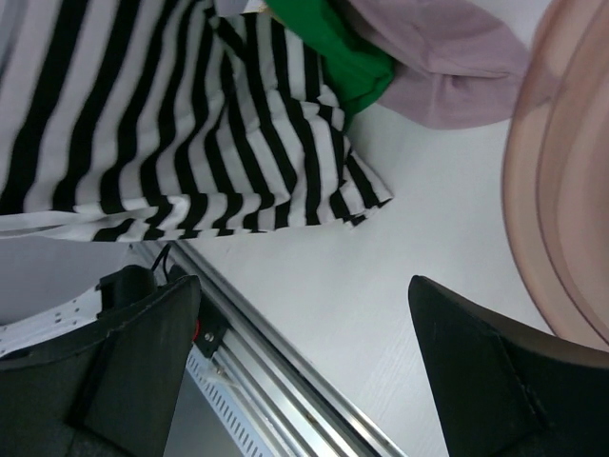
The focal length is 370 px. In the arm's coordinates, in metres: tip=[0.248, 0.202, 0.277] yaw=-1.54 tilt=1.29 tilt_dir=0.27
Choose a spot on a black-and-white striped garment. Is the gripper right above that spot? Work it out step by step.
Black-and-white striped garment: at (164, 119)
Spot straight below the gripper: (489, 324)
Error right in the image ≈ -0.191 m
Error up in the image ≈ 0.180 m
Image right, in the arm's axes = (cos(yaw), sin(yaw)) = (cos(-1.54), sin(-1.54)) = (0.031, -1.000)
Image up, in the arm's axes = (-sin(yaw), cos(yaw)) = (1.000, 0.031)
Move = error right * image right + error up * image up = -0.191 * (0.031, -1.000) + 0.180 * (1.000, 0.031) = (0.174, 0.197) m
Goal = tip + move = (0.248, 0.202) + (0.174, 0.197) = (0.422, 0.399) m
Length of the move = sqrt(0.174^2 + 0.197^2) = 0.263 m
Lined up (within 0.02 m)? 0.263 >= 0.02, so no
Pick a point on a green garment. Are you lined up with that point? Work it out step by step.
Green garment: at (358, 69)
Spot straight below the gripper: (489, 324)
Error right in the image ≈ -0.078 m
Error up in the image ≈ 0.288 m
Image right, in the arm's axes = (cos(yaw), sin(yaw)) = (cos(-1.54), sin(-1.54)) = (0.031, -1.000)
Image up, in the arm's axes = (-sin(yaw), cos(yaw)) = (1.000, 0.031)
Move = error right * image right + error up * image up = -0.078 * (0.031, -1.000) + 0.288 * (1.000, 0.031) = (0.286, 0.087) m
Goal = tip + move = (0.248, 0.202) + (0.286, 0.087) = (0.534, 0.289) m
Length of the move = sqrt(0.286^2 + 0.087^2) = 0.299 m
Lined up (within 0.02 m)? 0.299 >= 0.02, so no
